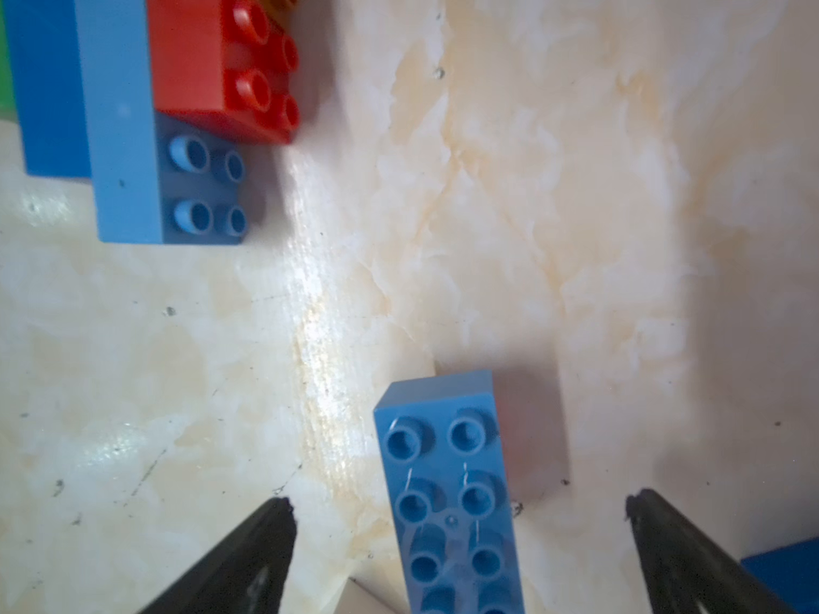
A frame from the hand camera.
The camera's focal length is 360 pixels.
I'd like to know the vertical offset, gripper frame, from my fingers' line to the light-blue eight-stud brick located at (446, 535). Tell me briefly.
0.5 centimeters down in the wrist view.

distance left right from fingers to the light-blue eight-stud brick located at (446, 535)? Tell me briefly.
About 0.5 centimeters to the left, I think.

